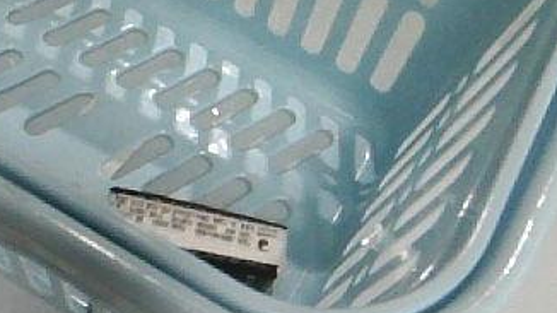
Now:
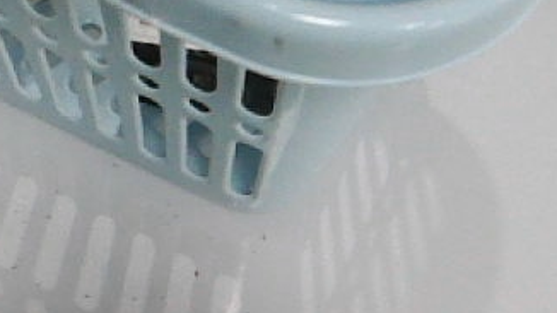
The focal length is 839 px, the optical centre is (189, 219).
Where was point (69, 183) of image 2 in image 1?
out of view
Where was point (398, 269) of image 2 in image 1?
out of view
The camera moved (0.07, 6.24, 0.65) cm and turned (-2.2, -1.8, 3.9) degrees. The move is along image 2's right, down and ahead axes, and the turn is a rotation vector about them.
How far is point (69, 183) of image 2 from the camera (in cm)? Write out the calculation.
Same point in image 1: out of view, so can't triangulate
Depth by eye ≈ 36.5 cm
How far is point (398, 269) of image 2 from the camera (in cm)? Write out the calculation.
Same point in image 1: out of view, so can't triangulate
Depth by eye ≈ 35.9 cm
